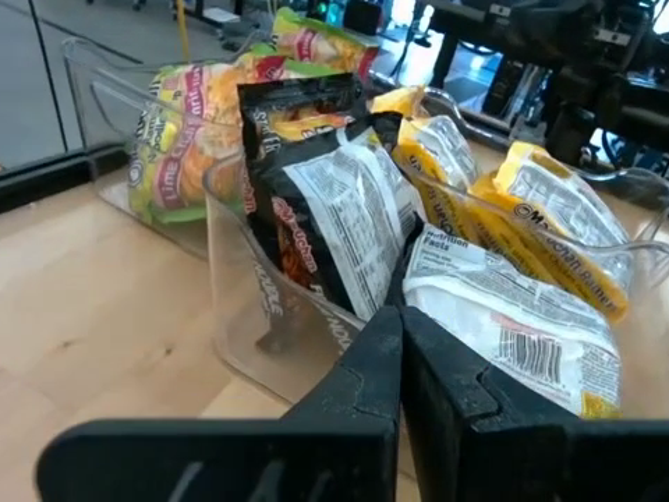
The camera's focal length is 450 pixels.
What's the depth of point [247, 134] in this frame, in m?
0.221 meters from the camera.
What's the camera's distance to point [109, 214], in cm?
Estimated at 33.5 centimeters.
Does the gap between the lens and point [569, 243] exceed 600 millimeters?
No
